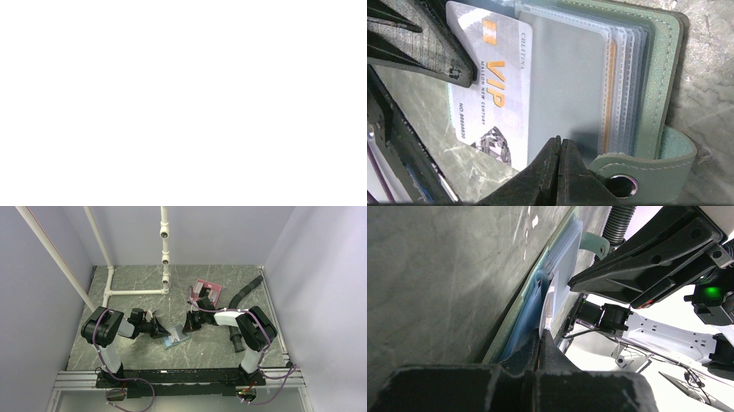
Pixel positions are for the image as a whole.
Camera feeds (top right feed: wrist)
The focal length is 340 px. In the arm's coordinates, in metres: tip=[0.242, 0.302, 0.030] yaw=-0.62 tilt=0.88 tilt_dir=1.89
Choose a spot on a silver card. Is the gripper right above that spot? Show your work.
Silver card: at (490, 77)
Where the gripper would land: (590, 131)
Error right in the image ≈ -0.054 m
Error up in the image ≈ 0.019 m
Image right, in the arm's axes = (cos(yaw), sin(yaw)) = (cos(-0.62), sin(-0.62)) = (0.814, -0.581)
Image up, in the arm's axes = (-sin(yaw), cos(yaw)) = (0.581, 0.814)
Move = error right × image right + error up × image up = -0.054 × (0.814, -0.581) + 0.019 × (0.581, 0.814) = (-0.033, 0.047) m
Goal = tip + move = (0.242, 0.302) + (-0.033, 0.047) = (0.209, 0.349) m
Length of the move = √((-0.033)² + 0.047²) = 0.057 m
Lined up (within 0.02 m)? 0.057 ≥ 0.02, so no
